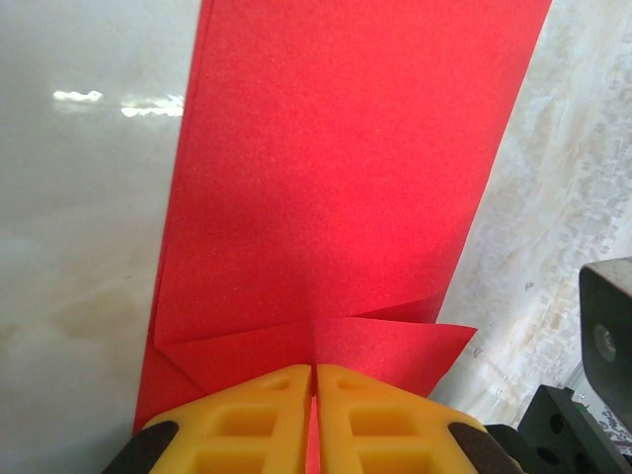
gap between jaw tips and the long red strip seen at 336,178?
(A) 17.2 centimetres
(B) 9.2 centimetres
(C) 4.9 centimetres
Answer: (C) 4.9 centimetres
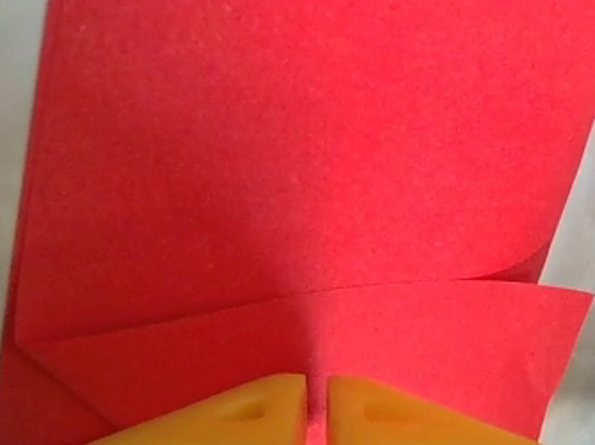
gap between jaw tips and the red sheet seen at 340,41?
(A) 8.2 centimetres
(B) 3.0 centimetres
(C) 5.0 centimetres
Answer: (C) 5.0 centimetres
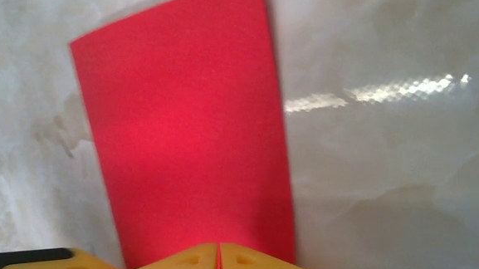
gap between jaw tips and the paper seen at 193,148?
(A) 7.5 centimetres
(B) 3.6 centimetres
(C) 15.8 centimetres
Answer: (B) 3.6 centimetres
